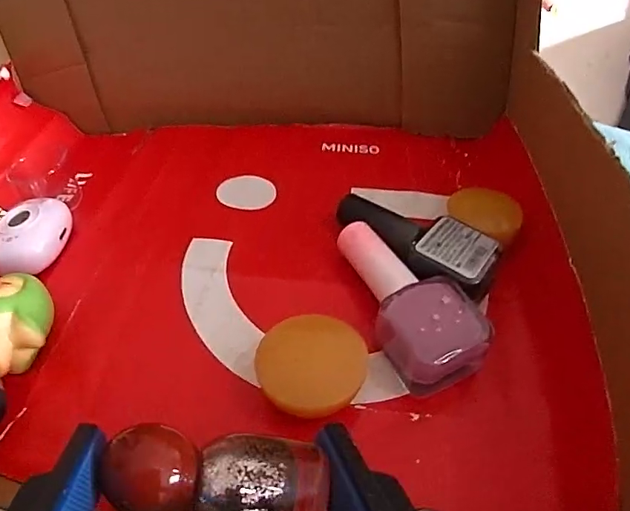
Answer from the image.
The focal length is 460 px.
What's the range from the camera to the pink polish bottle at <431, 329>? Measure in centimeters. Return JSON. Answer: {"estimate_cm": 15.2}
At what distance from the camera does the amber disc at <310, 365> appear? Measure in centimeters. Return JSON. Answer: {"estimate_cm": 14.4}
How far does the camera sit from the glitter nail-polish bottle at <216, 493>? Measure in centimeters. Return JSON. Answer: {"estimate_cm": 9.0}
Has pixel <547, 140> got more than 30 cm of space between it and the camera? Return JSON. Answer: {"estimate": false}
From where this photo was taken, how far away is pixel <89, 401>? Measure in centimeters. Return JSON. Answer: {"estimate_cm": 14.9}
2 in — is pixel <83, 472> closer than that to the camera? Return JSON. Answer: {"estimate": false}
